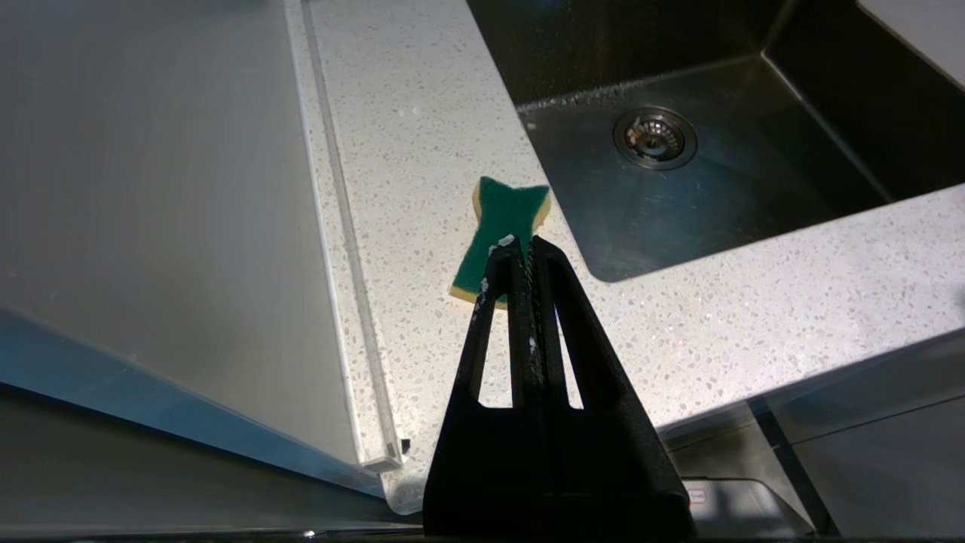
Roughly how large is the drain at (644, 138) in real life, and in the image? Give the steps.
Actual size ≈ 11.8 cm
Endpoints: (614, 138), (696, 138)
Apparent size = 696 - 614 = 82 px
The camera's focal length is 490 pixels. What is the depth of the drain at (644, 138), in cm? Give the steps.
Depth = focal length × actual size / apparent size = 490 × 11.8 / 82 = 70.5 cm
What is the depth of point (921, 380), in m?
0.71
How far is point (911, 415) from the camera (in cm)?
74.0
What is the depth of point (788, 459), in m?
1.09
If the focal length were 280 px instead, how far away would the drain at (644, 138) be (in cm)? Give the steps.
Depth = focal length × actual size / apparent size = 280 × 11.8 / 82 = 40.3 cm
